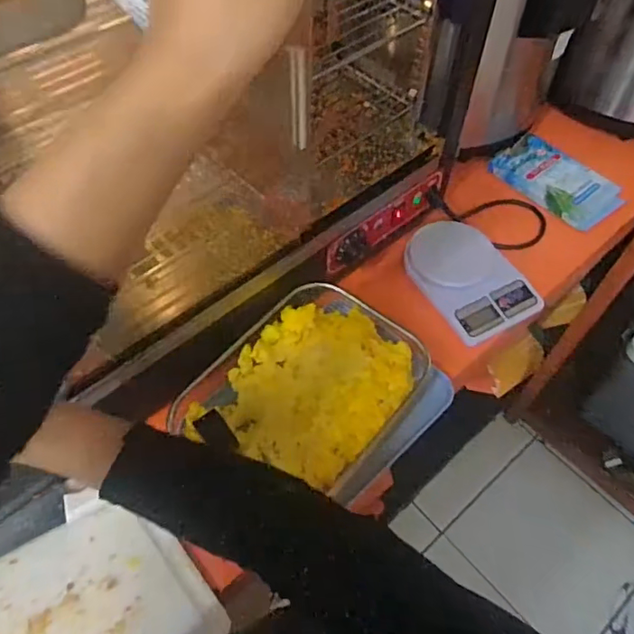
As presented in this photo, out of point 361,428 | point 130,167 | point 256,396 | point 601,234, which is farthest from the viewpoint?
point 601,234

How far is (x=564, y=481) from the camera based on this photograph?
1.45m

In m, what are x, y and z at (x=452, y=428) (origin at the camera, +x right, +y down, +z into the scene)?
(0.390, 0.320, 1.572)

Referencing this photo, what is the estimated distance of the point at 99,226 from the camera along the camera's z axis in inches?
8.49

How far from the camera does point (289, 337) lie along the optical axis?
701 millimetres

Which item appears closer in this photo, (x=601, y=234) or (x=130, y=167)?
(x=130, y=167)

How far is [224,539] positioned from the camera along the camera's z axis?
1.441ft

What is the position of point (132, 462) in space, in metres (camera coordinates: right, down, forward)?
(-0.150, 0.118, 0.443)

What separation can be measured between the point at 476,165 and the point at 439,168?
0.668ft

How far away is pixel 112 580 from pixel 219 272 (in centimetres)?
36.1

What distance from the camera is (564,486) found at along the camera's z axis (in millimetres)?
1454

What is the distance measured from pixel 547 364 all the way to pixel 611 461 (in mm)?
278

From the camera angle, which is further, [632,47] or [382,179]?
[632,47]

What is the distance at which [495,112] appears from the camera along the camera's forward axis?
0.92m

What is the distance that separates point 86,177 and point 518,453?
4.987 feet

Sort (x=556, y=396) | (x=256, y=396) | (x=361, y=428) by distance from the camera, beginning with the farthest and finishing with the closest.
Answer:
1. (x=556, y=396)
2. (x=256, y=396)
3. (x=361, y=428)

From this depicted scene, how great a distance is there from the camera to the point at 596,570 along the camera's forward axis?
143.3 cm

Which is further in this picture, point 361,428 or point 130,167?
point 361,428

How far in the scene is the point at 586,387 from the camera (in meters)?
1.32

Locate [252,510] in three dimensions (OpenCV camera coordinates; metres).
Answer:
(-0.052, 0.156, 0.441)

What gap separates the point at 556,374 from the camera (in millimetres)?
1372

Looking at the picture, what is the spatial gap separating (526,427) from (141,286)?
1.19 meters

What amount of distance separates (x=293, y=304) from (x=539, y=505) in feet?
3.77
